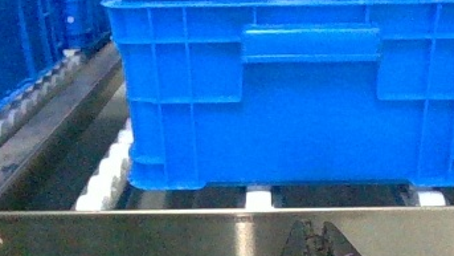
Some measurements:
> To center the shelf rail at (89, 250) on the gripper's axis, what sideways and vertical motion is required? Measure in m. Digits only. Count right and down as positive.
[-0.148, 0.227]
